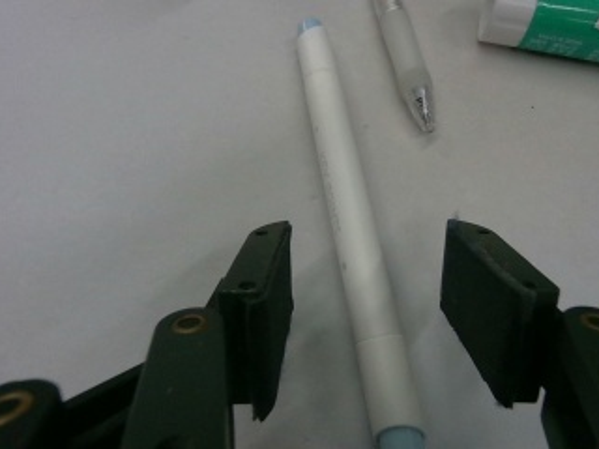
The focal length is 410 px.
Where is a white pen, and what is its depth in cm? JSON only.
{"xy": [386, 373], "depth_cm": 9.9}
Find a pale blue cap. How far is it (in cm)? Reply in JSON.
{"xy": [311, 23], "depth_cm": 15.4}
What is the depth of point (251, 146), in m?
0.137
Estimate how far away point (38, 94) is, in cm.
14.4
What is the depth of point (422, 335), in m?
0.111
